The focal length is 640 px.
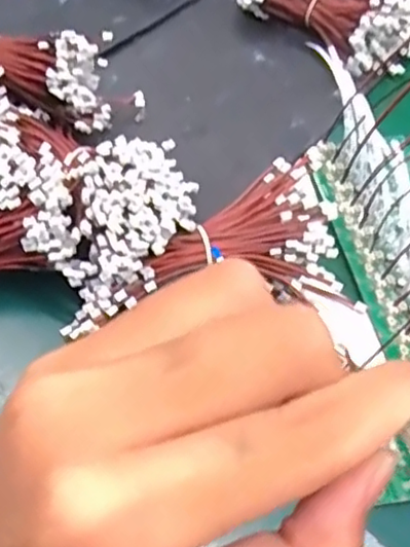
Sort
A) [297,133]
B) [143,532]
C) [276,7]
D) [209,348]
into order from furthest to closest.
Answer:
[276,7], [297,133], [209,348], [143,532]

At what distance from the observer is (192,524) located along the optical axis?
0.097 meters

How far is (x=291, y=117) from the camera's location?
545mm

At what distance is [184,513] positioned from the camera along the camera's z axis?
96 mm

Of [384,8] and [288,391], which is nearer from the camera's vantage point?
[288,391]

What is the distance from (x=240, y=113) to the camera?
0.553m

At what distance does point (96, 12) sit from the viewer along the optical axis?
60.6 cm

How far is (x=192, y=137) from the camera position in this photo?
53.9 cm

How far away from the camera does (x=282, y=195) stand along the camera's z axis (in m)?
0.443

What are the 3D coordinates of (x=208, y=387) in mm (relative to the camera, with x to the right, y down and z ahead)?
(0, 19, 109)

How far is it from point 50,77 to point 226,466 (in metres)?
0.419

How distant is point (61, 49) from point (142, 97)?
3.30 inches

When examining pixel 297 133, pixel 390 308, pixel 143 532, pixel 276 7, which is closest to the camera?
pixel 143 532

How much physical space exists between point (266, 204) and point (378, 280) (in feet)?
0.303

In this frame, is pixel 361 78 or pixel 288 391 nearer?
pixel 288 391

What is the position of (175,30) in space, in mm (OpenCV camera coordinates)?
(-29, -225, 610)

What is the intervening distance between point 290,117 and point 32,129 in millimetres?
214

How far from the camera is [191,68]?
1.902ft

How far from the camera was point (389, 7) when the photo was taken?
54.5 cm

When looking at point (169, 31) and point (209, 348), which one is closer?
point (209, 348)

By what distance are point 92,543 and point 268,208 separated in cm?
36.6

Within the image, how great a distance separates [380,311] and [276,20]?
31.8 cm

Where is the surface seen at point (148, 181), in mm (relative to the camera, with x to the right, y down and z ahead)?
(-36, -58, 409)
